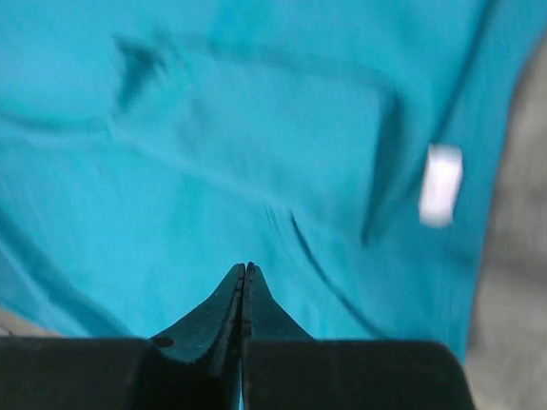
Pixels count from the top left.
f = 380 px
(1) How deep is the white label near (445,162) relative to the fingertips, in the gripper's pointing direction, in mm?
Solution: Around 31 mm forward.
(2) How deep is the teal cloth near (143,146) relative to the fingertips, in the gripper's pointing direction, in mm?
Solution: Around 82 mm forward.
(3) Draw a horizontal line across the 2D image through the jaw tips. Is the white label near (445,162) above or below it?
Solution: In the 2D image, the white label near (445,162) is above the jaw tips.
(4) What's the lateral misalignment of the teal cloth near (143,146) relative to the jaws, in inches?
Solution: That's 2.3 in left.
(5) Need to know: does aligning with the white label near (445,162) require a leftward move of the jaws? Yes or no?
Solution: No.
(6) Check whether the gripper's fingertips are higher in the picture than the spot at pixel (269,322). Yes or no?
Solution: Yes.
